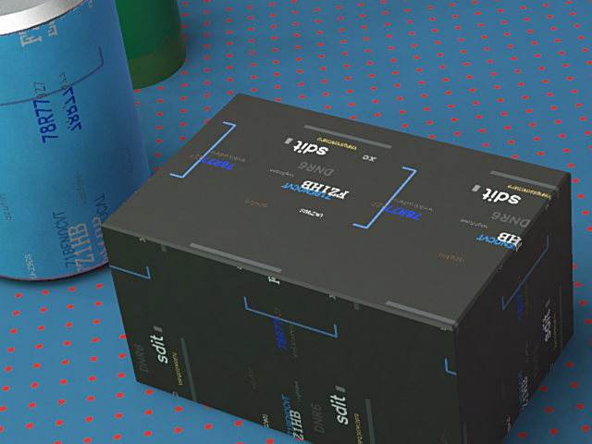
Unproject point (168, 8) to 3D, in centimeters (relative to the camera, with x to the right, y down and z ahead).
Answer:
(-5.3, -8.9, 69.7)

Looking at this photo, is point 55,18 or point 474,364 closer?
point 474,364

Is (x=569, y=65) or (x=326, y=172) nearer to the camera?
(x=326, y=172)

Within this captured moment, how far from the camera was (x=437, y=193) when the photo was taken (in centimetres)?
51.1

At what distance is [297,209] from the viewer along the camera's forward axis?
51.3 centimetres

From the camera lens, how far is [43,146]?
569 mm

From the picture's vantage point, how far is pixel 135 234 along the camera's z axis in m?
0.513

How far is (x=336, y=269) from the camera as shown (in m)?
0.488

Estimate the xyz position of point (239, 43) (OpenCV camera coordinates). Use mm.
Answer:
(-25, -77, 726)

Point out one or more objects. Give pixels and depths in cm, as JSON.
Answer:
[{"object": "box", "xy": [345, 278], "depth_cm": 48.4}]

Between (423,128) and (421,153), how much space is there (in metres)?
0.131

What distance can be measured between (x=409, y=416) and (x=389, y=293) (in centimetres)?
4.1

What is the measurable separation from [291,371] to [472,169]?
0.274 ft

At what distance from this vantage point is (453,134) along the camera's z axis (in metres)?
0.653

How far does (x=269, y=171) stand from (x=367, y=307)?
7.4 cm

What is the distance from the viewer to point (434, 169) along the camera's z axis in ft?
1.711

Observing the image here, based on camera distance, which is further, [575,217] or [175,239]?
[575,217]

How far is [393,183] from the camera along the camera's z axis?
1.700ft
